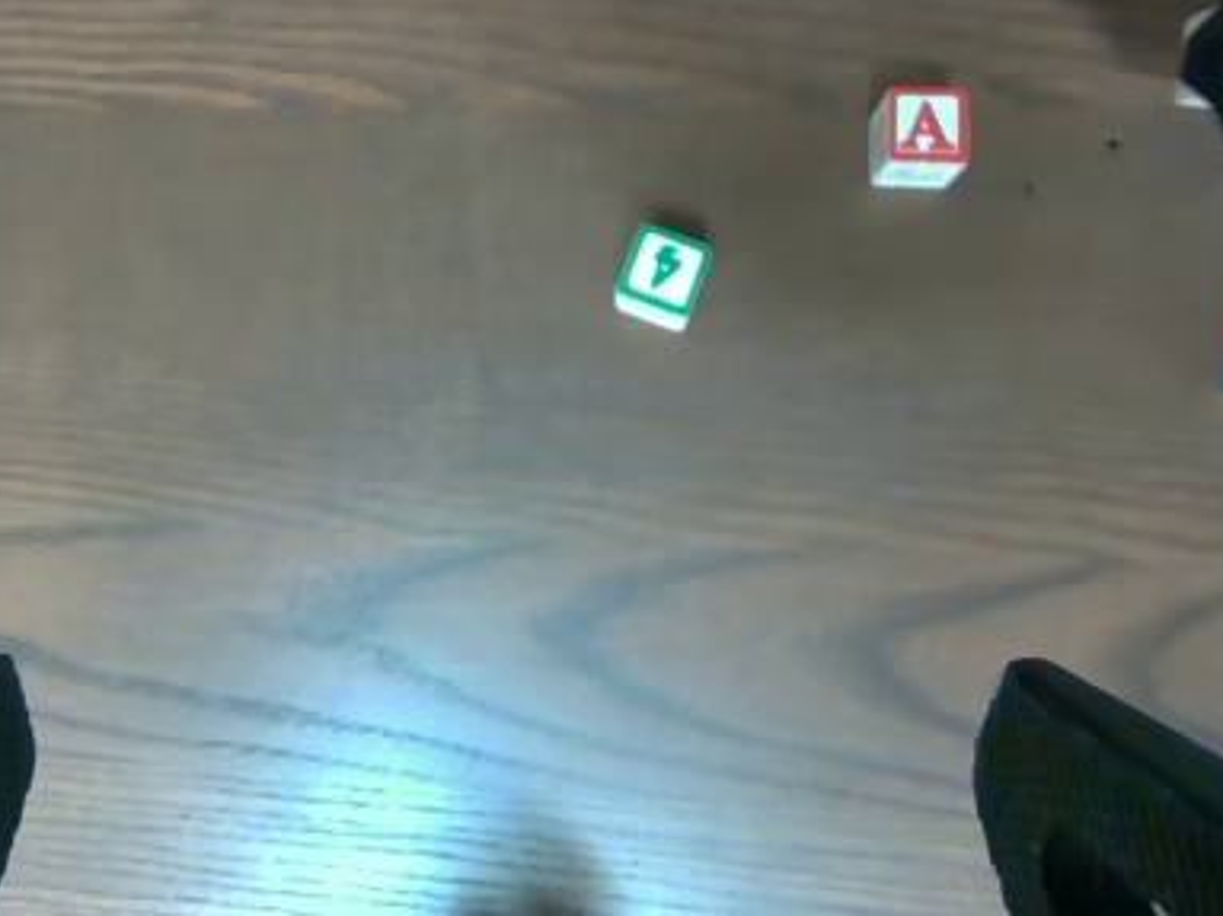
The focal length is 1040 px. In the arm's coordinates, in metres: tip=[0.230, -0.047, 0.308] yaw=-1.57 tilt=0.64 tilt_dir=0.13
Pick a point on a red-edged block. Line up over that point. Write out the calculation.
Red-edged block: pixel (921, 116)
Spot straight below the gripper: (562, 571)
Error right in the image ≈ 0.135 m
Error up in the image ≈ 0.171 m
Image right, in the arm's axes = (cos(yaw), sin(yaw)) = (cos(-1.57), sin(-1.57)) = (0.001, -1.000)
Image up, in the arm's axes = (-sin(yaw), cos(yaw)) = (1.000, 0.001)
Move = error right · image right + error up · image up = 0.135 · (0.001, -1.000) + 0.171 · (1.000, 0.001) = (0.171, -0.135) m
Goal = tip + move = (0.230, -0.047) + (0.171, -0.135) = (0.401, -0.182) m
Length of the move = √(0.171² + (-0.135)²) = 0.218 m
Already lined up (within 0.02 m)? 0.218 ≥ 0.02, so no
